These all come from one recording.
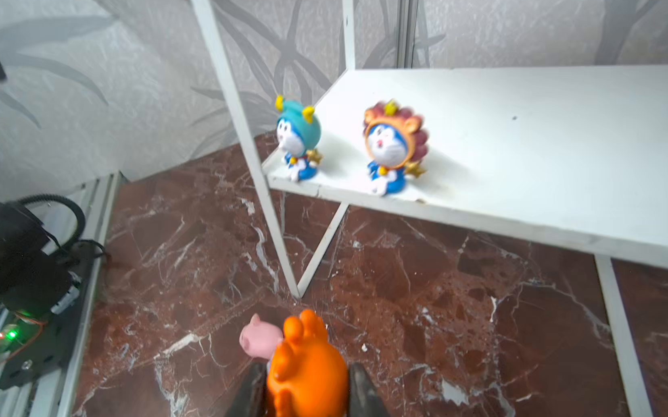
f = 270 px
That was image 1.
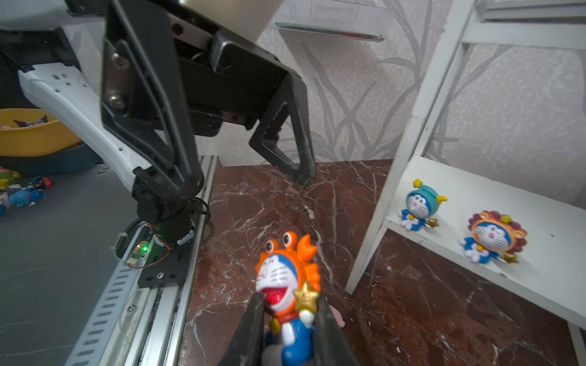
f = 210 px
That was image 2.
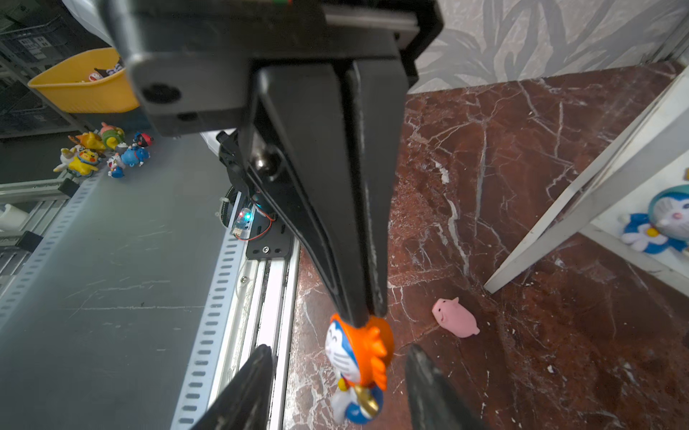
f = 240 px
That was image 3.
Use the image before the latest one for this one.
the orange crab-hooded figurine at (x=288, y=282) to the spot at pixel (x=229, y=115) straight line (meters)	0.129
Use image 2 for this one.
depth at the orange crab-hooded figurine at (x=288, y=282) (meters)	0.087
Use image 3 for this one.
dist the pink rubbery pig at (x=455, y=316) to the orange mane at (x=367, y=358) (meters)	0.231
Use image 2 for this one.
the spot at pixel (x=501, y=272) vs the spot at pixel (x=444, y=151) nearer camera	spot at pixel (x=501, y=272)
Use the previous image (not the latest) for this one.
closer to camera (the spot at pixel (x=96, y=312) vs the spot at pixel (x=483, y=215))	spot at pixel (x=483, y=215)
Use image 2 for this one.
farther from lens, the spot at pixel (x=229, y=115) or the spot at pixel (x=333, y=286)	spot at pixel (x=333, y=286)
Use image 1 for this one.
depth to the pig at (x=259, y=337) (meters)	0.255
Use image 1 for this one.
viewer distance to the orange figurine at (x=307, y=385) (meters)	0.075
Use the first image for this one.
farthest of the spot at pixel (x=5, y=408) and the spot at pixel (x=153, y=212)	spot at pixel (x=153, y=212)
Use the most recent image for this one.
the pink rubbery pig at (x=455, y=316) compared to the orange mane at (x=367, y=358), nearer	orange mane
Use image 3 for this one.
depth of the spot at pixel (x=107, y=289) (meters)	0.386
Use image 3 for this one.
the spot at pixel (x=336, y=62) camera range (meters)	0.066
